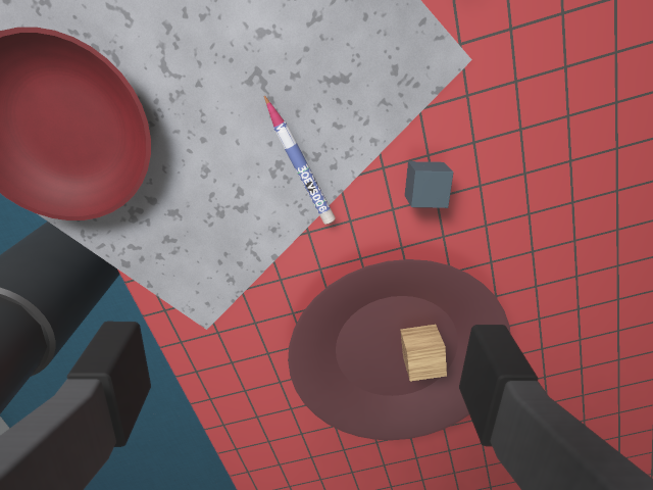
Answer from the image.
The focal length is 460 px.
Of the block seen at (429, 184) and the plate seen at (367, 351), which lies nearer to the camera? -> The block sits closer.
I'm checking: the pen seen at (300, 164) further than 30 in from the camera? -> no
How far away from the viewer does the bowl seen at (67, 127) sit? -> Roughly 12.0 in from the viewpoint.
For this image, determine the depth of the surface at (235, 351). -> I'd say 15.4 in.
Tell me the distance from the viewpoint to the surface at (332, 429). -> Looks like 17.1 in.
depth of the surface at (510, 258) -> Approximately 14.3 in.
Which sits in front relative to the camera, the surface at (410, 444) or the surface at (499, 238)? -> That would be the surface at (499, 238).
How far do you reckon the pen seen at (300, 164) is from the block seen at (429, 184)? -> Just about 3.5 in.
